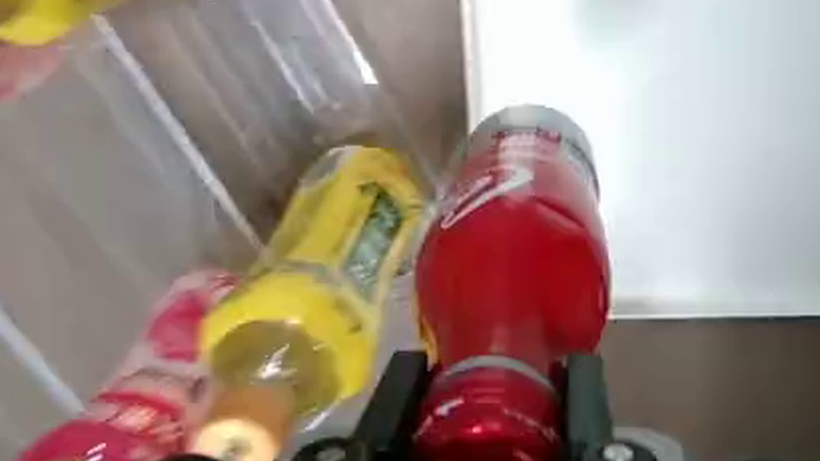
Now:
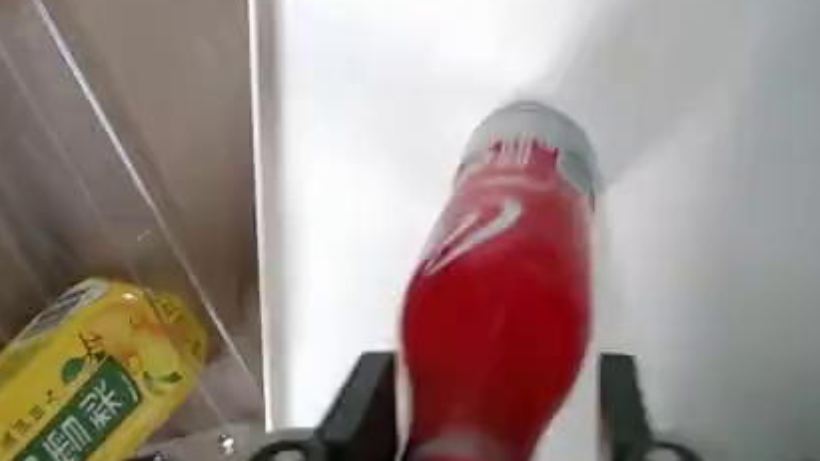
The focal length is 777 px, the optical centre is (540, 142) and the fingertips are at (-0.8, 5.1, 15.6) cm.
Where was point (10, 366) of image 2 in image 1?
[310, 203]
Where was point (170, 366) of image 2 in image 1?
[413, 196]
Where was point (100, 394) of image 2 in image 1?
[384, 211]
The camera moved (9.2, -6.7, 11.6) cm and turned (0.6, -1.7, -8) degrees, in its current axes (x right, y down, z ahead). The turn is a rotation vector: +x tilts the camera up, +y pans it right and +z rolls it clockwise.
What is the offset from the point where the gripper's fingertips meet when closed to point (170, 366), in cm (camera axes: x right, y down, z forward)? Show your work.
Match in image 1: (413, 196)
Lens distortion: small
With the camera's turn undone = (413, 196) rotated by (-0.6, 1.7, 8) degrees = (430, 187)
Parallax in x = 430 − 170 = 260 px
Pixels from centre = 430 − 540 = -110 px
Depth = (focal length × move right − pixels from centre × move ahead) / parallax = (777 × 9.2 − (-110) × 11.6) / 260 = (7148.4 − (-1276)) / 260 = 8424.4 / 260 = 32.4 cm
Right of the camera ≈ -15.6 cm
Down from the camera ≈ 9.4 cm
Offset = (right, down, depth) − fingertips = (-15.6, 9.4, 32.4) − (-0.8, 5.1, 15.6) = (-14.8, 4.3, 16.8) cm
Between the fingers? no
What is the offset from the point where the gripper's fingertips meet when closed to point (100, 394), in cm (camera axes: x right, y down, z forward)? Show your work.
Match in image 1: (384, 211)
Lens distortion: small
With the camera's turn undone = (384, 211) rotated by (-0.6, 1.7, 8) degrees = (399, 198)
Parallax in x = 399 − 100 = 299 px
Pixels from centre = 399 − 540 = -141 px
Depth = (focal length × move right − pixels from centre × move ahead) / parallax = (777 × 9.2 − (-141) × 11.6) / 299 = (7148.4 − (-1635.6)) / 299 = 8784 / 299 = 29.4 cm
Right of the camera ≈ -16.8 cm
Down from the camera ≈ 9.6 cm
Offset = (right, down, depth) − fingertips = (-16.8, 9.6, 29.4) − (-0.8, 5.1, 15.6) = (-16.0, 4.5, 13.8) cm
Between the fingers? no
